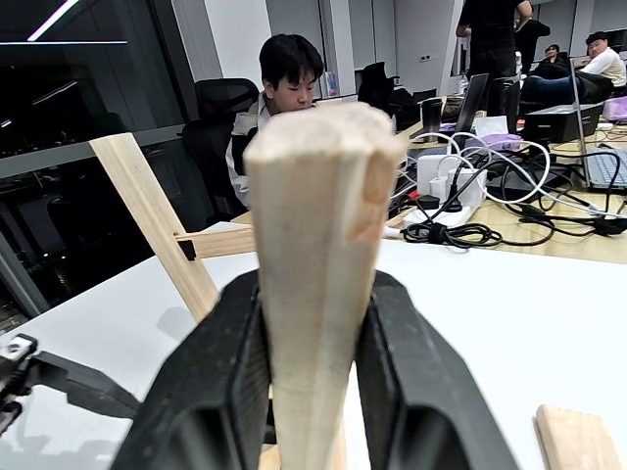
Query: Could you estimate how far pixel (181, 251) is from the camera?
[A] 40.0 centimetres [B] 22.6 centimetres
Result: [B] 22.6 centimetres
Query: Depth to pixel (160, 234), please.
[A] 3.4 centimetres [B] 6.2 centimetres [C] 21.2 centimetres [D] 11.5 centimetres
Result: [C] 21.2 centimetres
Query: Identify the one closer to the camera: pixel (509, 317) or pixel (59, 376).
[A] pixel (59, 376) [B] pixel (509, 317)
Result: [A] pixel (59, 376)
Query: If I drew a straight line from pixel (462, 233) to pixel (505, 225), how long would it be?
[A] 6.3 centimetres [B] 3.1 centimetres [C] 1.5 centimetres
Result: [A] 6.3 centimetres
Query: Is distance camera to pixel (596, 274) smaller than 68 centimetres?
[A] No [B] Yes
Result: [B] Yes
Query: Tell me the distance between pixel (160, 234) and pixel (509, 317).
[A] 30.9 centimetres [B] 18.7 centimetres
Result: [A] 30.9 centimetres
